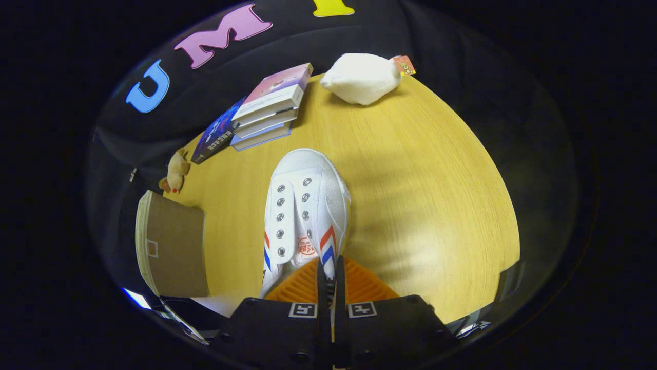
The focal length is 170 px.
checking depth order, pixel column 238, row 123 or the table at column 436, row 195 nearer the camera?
the table at column 436, row 195

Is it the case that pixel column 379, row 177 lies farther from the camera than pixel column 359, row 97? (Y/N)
N

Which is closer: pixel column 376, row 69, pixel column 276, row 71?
pixel column 376, row 69

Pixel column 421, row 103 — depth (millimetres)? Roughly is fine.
280 mm

